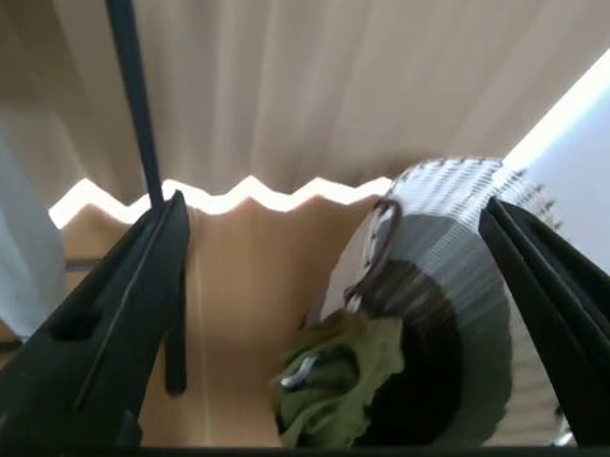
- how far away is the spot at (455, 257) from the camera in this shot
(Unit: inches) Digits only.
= 31.1
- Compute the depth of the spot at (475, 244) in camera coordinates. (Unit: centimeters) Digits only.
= 74.5
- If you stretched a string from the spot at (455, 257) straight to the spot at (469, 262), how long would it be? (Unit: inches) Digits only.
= 1.5
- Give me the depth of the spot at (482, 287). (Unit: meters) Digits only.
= 0.724
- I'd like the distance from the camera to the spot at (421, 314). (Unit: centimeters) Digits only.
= 83.4
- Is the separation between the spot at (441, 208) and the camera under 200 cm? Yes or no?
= yes
